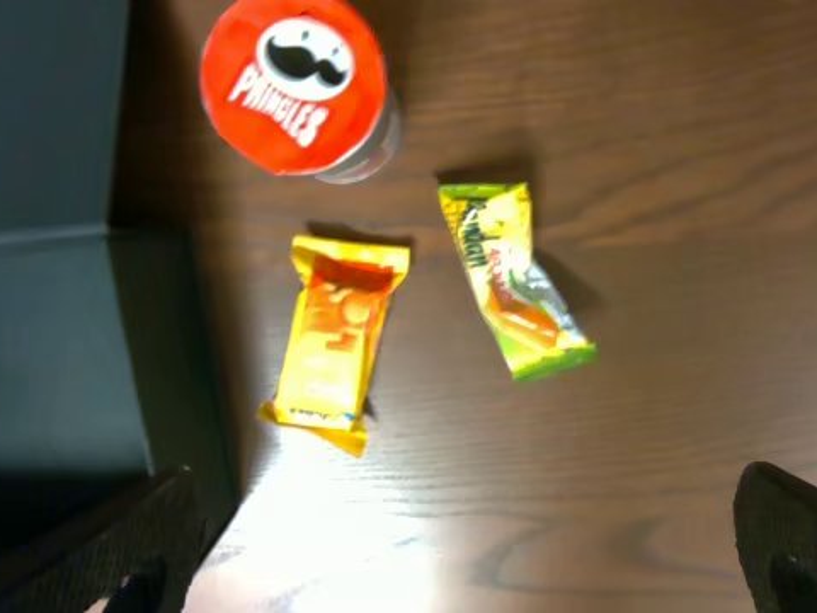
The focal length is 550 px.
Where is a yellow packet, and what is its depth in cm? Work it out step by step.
Position in the image: (353, 273)
Edge pixels: (316, 432), (352, 244)
Apparent size = sqrt((352 - 316)^2 + (432 - 244)^2) = 191 px
Actual size: about 10.9 cm
Distance = focal length * actual size / apparent size = 550 * 10.9 / 191 = 31.4 cm
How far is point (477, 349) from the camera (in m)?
0.339
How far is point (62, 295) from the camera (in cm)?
32.5
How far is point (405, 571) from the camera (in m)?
0.362
